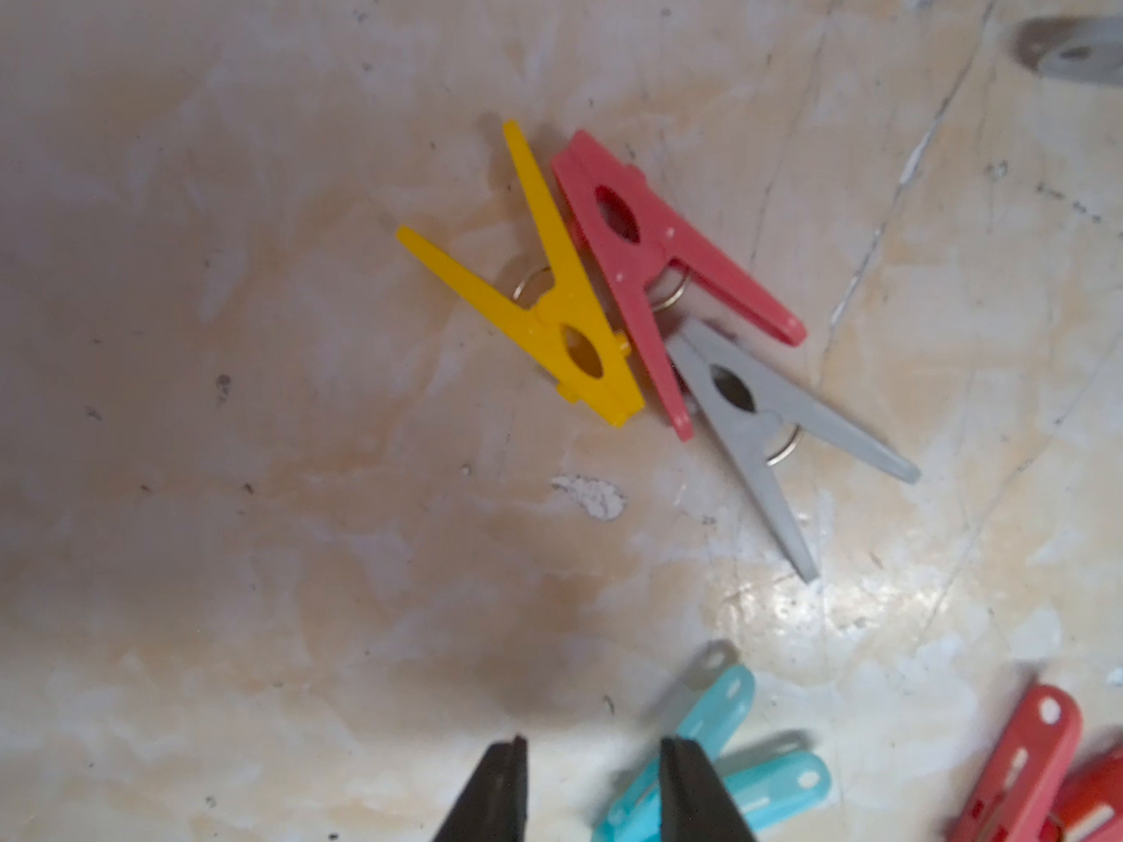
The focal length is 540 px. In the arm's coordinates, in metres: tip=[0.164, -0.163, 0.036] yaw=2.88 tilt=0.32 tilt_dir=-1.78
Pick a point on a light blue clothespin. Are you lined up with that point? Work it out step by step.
Light blue clothespin: at (776, 785)
Where the gripper would land: (589, 679)
Gap right in the picture ~ 0.043 m
Gap up in the picture ~ -0.023 m
Picture right, in the arm's axes = (cos(yaw), sin(yaw)) = (cos(2.88), sin(2.88)) = (-0.966, 0.259)
Picture up, in the arm's axes = (-sin(yaw), cos(yaw)) = (-0.259, -0.966)
Move = gap right * picture right + gap up * picture up = 0.043 * (-0.966, 0.259) + (-0.023) * (-0.259, -0.966) = (-0.036, 0.033) m
Target = tip + move = (0.164, -0.163) + (-0.036, 0.033) = (0.128, -0.130) m
Distance to move = sqrt((-0.036)**2 + 0.033**2) = 0.049 m
Lined up (within 0.02 m)? 0.049 >= 0.02, so no
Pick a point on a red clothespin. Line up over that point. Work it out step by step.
Red clothespin: at (651, 267)
Where the gripper would land: (589, 679)
Gap right in the picture ~ 0.012 m
Gap up in the picture ~ 0.083 m
Picture right, in the arm's axes = (cos(yaw), sin(yaw)) = (cos(2.88), sin(2.88)) = (-0.966, 0.259)
Picture up, in the arm's axes = (-sin(yaw), cos(yaw)) = (-0.259, -0.966)
Move = gap right * picture right + gap up * picture up = 0.012 * (-0.966, 0.259) + 0.083 * (-0.259, -0.966) = (-0.033, -0.077) m
Target = tip + move = (0.164, -0.163) + (-0.033, -0.077) = (0.131, -0.240) m
Distance to move = sqrt((-0.033)**2 + (-0.077)**2) = 0.084 m
Lined up already (within 0.02 m)? 0.084 >= 0.02, so no
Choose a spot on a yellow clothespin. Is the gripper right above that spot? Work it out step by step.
Yellow clothespin: at (553, 309)
Where the gripper would land: (589, 679)
Gap right in the picture ~ -0.006 m
Gap up in the picture ~ 0.076 m
Picture right, in the arm's axes = (cos(yaw), sin(yaw)) = (cos(2.88), sin(2.88)) = (-0.966, 0.259)
Picture up, in the arm's axes = (-sin(yaw), cos(yaw)) = (-0.259, -0.966)
Move = gap right * picture right + gap up * picture up = -0.006 * (-0.966, 0.259) + 0.076 * (-0.259, -0.966) = (-0.014, -0.075) m
Target = tip + move = (0.164, -0.163) + (-0.014, -0.075) = (0.150, -0.238) m
Distance to move = sqrt((-0.014)**2 + (-0.075)**2) = 0.076 m
Lined up (within 0.02 m)? 0.076 >= 0.02, so no
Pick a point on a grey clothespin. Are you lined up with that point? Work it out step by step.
Grey clothespin: at (768, 424)
Where the gripper would land: (589, 679)
Gap right in the picture ~ 0.035 m
Gap up in the picture ~ 0.056 m
Picture right, in the arm's axes = (cos(yaw), sin(yaw)) = (cos(2.88), sin(2.88)) = (-0.966, 0.259)
Picture up, in the arm's axes = (-sin(yaw), cos(yaw)) = (-0.259, -0.966)
Move = gap right * picture right + gap up * picture up = 0.035 * (-0.966, 0.259) + 0.056 * (-0.259, -0.966) = (-0.048, -0.045) m
Target = tip + move = (0.164, -0.163) + (-0.048, -0.045) = (0.116, -0.208) m
Distance to move = sqrt((-0.048)**2 + (-0.045)**2) = 0.066 m
Lined up (within 0.02 m)? 0.066 >= 0.02, so no
